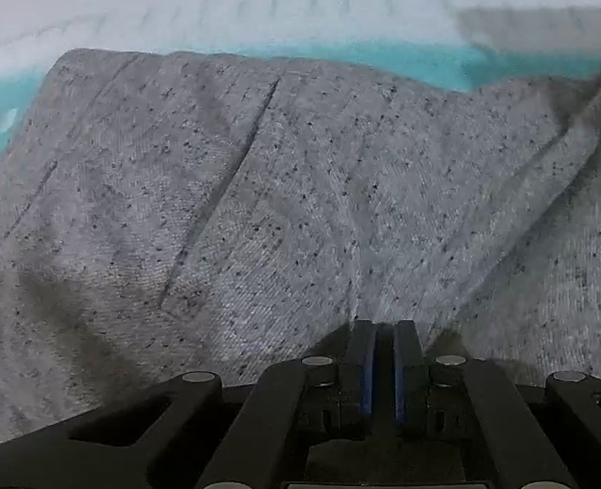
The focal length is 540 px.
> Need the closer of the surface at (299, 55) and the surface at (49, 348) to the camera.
The surface at (49, 348).
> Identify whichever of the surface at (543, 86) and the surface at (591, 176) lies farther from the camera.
The surface at (543, 86).
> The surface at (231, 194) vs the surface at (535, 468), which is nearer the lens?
The surface at (535, 468).
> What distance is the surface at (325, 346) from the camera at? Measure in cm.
Approximately 15.0 centimeters.
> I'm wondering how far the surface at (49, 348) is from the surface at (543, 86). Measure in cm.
Approximately 19.6 centimeters.
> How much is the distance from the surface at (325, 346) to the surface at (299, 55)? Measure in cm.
Approximately 16.0 centimeters.
